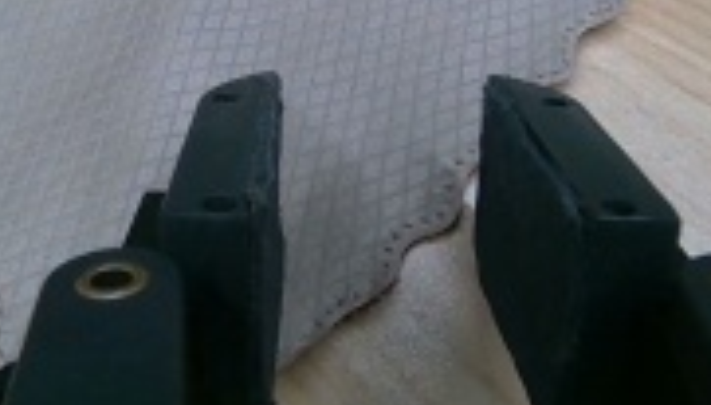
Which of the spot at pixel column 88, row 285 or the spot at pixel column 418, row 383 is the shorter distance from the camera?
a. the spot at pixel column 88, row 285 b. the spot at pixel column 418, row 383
a. the spot at pixel column 88, row 285
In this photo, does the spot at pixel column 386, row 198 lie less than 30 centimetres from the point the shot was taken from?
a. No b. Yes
b. Yes
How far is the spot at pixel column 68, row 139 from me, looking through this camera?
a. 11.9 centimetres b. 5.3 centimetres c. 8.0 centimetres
a. 11.9 centimetres
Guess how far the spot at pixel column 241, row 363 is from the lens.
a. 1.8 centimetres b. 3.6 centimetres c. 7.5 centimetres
c. 7.5 centimetres
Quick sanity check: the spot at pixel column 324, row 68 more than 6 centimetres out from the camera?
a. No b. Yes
b. Yes
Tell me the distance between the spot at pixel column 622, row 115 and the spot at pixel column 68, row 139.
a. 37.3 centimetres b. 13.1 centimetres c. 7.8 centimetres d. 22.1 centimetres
c. 7.8 centimetres
